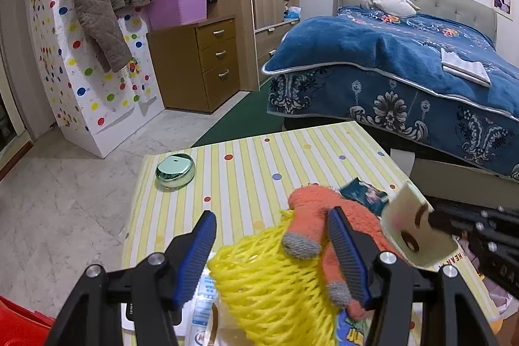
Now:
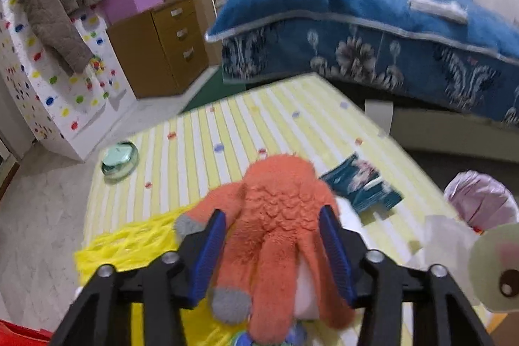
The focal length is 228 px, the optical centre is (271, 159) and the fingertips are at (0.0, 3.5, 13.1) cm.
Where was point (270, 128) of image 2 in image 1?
[321, 166]
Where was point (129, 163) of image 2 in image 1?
[186, 175]
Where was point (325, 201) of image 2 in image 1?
[378, 230]
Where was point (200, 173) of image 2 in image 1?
[261, 196]
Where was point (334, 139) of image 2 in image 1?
[374, 182]
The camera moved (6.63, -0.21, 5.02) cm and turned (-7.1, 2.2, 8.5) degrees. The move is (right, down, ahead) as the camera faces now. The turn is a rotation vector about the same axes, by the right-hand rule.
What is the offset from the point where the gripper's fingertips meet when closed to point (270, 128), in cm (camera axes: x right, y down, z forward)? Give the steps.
Same point in image 1: (321, 166)
Lens distortion: small
With the camera's turn undone = (321, 166) rotated by (7.1, -2.2, -8.5) degrees = (311, 131)
Shift in x = 311 - 270 = 41 px
Pixels from centre = 311 - 271 = 40 px
Depth = (focal length × move right - pixels from centre × move ahead) / shift = (228 × 6.63 - 40 × 5.02) / 41 = (1511.64 - 200.8) / 41 = 1310.84 / 41 = 32.0 cm
Right of the camera = (x - centre x) × depth / focal length = (270 - 271) × 32.0 / 228 = -0.1 cm
Down from the camera = (y - centre y) × depth / focal length = (128 - 159) × 32.0 / 228 = -4.4 cm
Offset = (right, down, depth) - fingertips = (-0.1, -4.4, 32.0) - (0.0, 3.5, 13.1) = (-0.1, -7.9, 18.9) cm
Between the fingers? no
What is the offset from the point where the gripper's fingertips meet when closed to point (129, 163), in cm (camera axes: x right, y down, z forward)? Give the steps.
Same point in image 1: (186, 175)
Lens distortion: too large to triangulate
Depth ≈ 29.0 cm
Right of the camera ≈ -21.2 cm
Down from the camera ≈ 0.6 cm
Offset = (right, down, depth) - fingertips = (-21.2, 0.6, 29.0) - (0.0, 3.5, 13.1) = (-21.2, -2.9, 15.9) cm
Between the fingers? no
